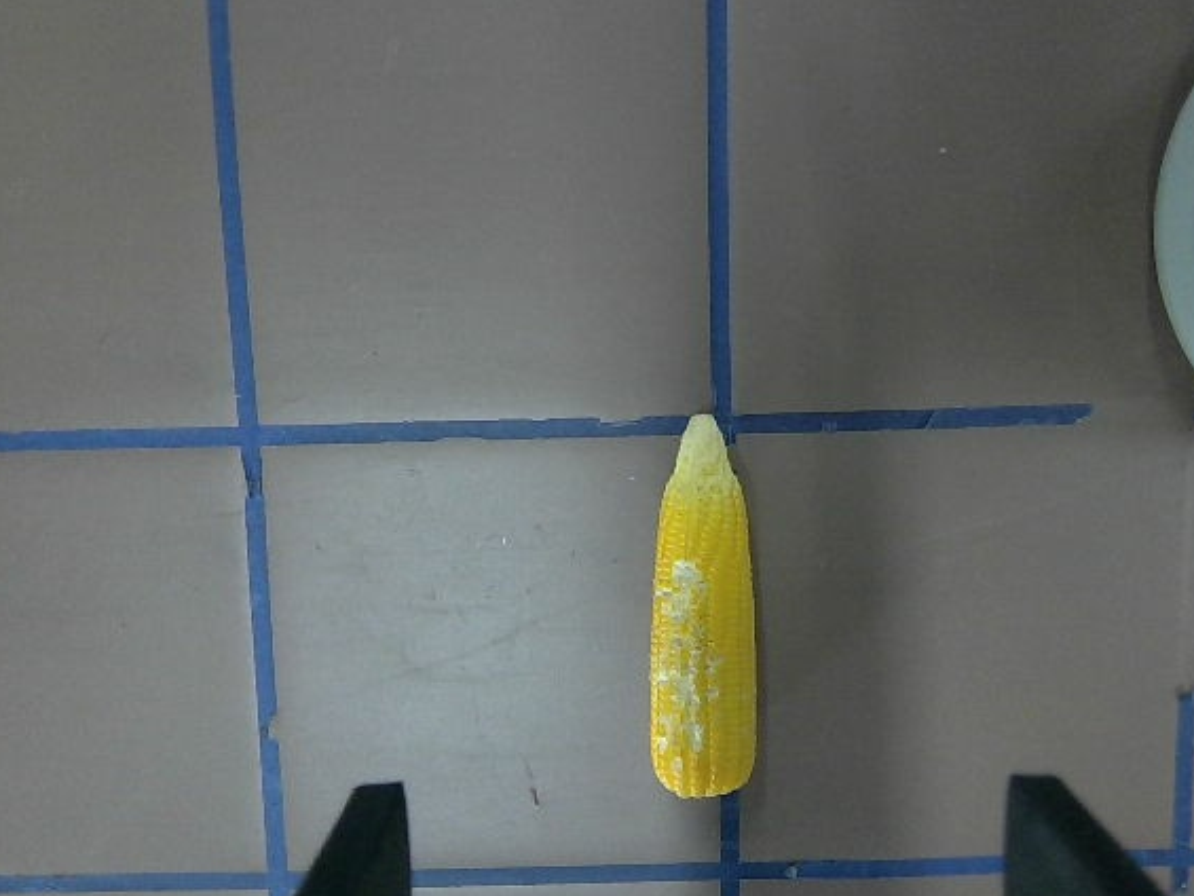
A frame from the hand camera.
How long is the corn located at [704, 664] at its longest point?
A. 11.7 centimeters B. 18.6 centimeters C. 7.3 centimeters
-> B
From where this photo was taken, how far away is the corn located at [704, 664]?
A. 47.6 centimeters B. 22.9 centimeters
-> A
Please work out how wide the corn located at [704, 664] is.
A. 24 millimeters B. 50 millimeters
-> B
